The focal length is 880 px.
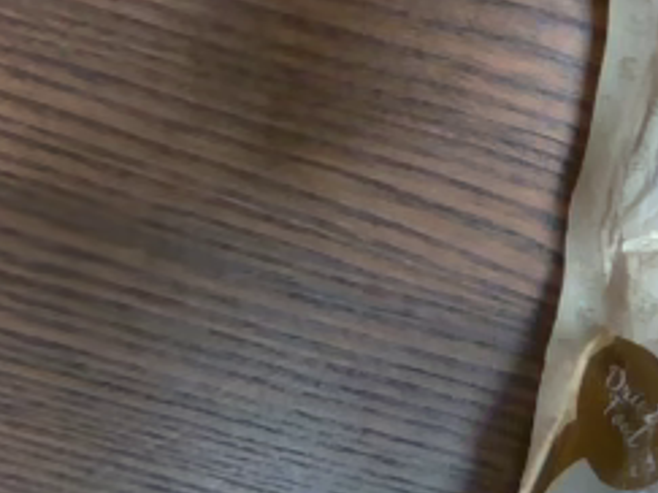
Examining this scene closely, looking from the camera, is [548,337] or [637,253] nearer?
[637,253]

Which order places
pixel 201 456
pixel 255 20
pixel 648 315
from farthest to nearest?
pixel 201 456 → pixel 255 20 → pixel 648 315

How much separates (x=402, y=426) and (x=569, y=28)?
0.07 m

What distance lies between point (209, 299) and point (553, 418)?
6.4 centimetres

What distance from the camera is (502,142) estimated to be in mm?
143

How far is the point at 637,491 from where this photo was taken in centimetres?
12.7

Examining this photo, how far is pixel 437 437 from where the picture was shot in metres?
0.16

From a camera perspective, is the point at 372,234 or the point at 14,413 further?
the point at 14,413

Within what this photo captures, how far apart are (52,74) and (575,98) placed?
8.5 centimetres

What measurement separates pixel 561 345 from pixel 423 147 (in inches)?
1.63

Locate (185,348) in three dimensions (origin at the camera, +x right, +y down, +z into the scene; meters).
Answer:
(-0.025, 0.019, 0.163)

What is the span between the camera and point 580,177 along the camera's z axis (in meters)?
0.14

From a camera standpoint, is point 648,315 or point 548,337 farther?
point 548,337

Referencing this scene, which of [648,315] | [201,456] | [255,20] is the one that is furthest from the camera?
[201,456]

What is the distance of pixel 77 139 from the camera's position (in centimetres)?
15.6

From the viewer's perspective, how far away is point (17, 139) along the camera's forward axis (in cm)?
15.8

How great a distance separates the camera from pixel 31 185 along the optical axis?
16.0 cm

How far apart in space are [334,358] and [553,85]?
0.06 meters

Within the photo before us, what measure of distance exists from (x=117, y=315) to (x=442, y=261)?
59 mm

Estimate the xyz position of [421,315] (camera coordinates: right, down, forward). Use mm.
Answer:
(16, 12, 153)

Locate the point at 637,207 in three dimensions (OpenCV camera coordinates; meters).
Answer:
(0.045, -0.006, 0.123)

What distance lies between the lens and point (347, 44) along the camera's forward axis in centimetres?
14.4

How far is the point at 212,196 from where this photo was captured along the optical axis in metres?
0.15
